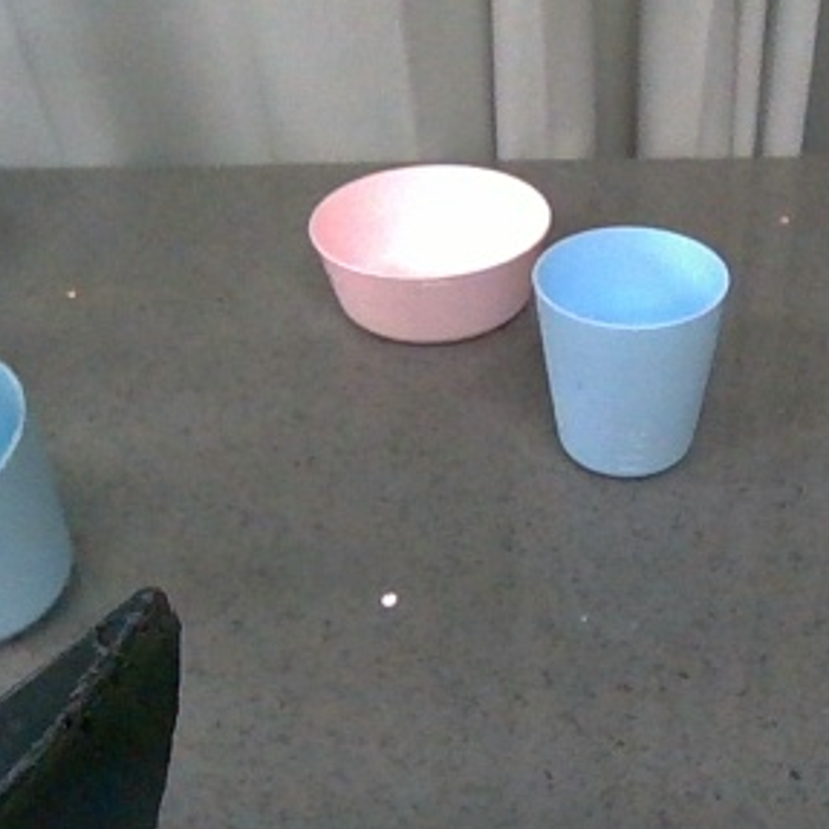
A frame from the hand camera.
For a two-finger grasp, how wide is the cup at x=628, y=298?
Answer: 6.8 centimetres.
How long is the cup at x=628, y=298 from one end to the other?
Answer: 10.4 centimetres.
